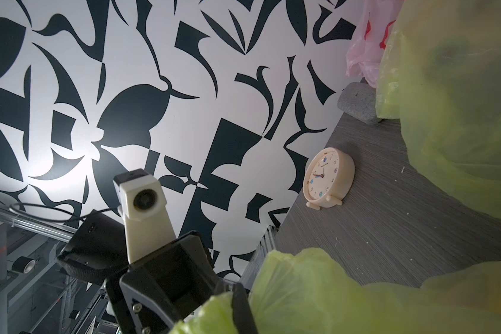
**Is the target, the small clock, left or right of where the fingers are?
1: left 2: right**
2

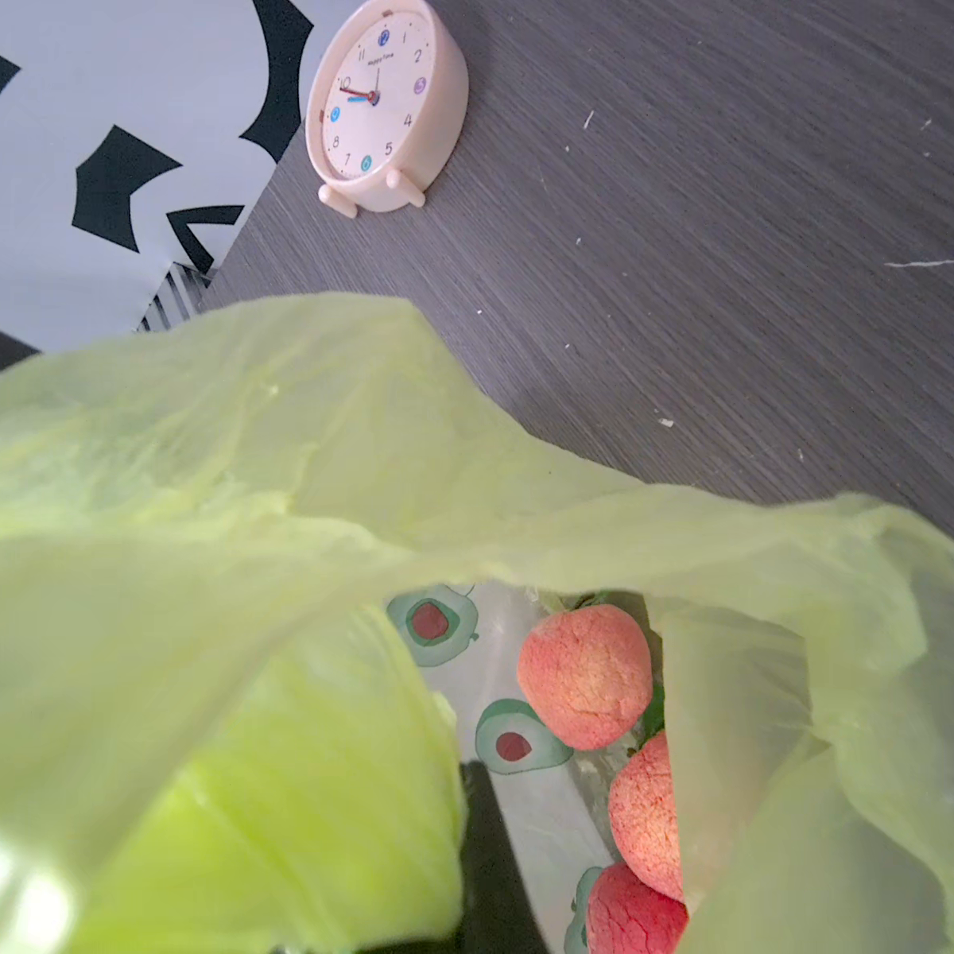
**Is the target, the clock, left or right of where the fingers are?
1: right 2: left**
2

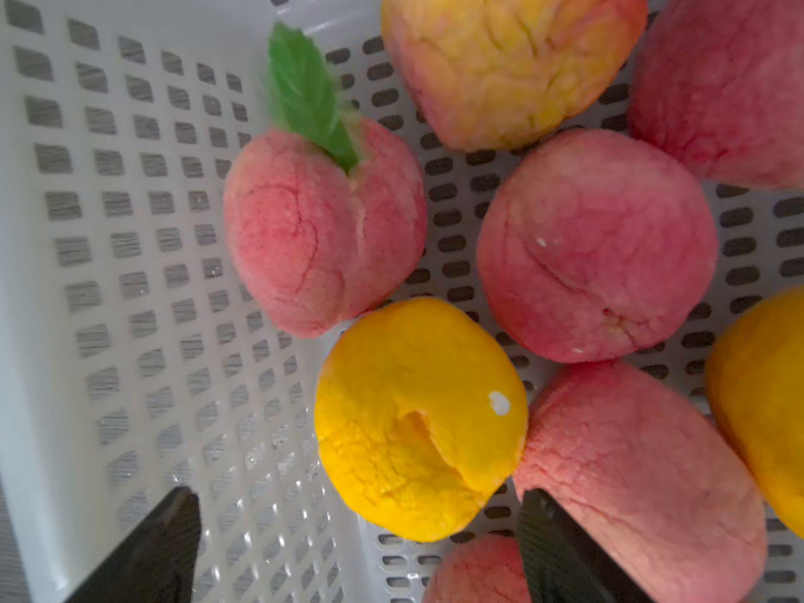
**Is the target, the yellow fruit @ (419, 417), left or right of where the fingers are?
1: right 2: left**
1

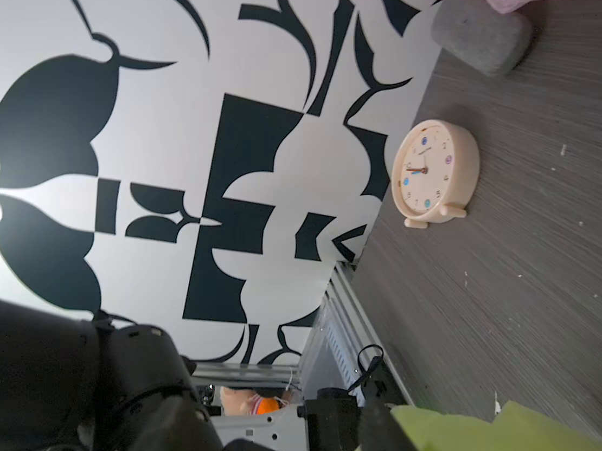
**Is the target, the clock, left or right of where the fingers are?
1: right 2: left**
1

